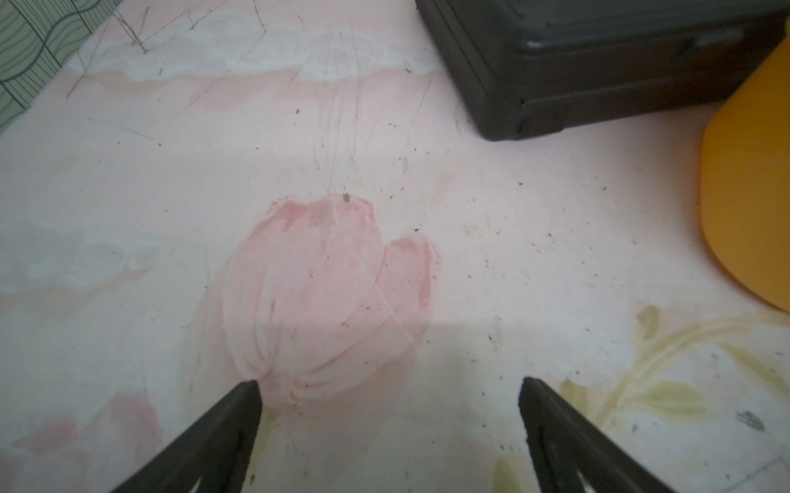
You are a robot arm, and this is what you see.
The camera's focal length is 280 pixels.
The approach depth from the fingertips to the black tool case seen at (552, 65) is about 103 mm.
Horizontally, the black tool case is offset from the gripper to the right.
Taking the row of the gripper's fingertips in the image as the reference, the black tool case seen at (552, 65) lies above it.
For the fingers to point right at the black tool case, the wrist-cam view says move up.
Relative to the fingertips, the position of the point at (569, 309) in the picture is higher.
